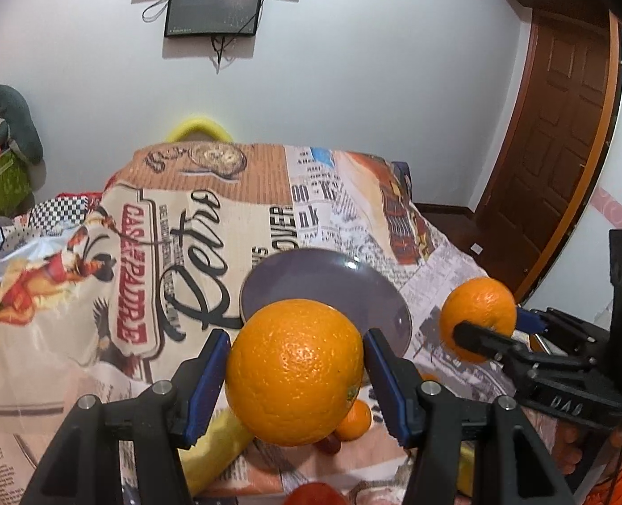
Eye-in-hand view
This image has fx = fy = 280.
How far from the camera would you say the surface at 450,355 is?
Roughly 28.7 centimetres
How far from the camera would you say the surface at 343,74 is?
Roughly 116.5 centimetres
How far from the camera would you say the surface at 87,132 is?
Roughly 89.1 centimetres
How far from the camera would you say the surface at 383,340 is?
Roughly 10.5 centimetres
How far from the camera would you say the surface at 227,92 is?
Roughly 106.6 centimetres
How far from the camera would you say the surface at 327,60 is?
Roughly 109.3 centimetres
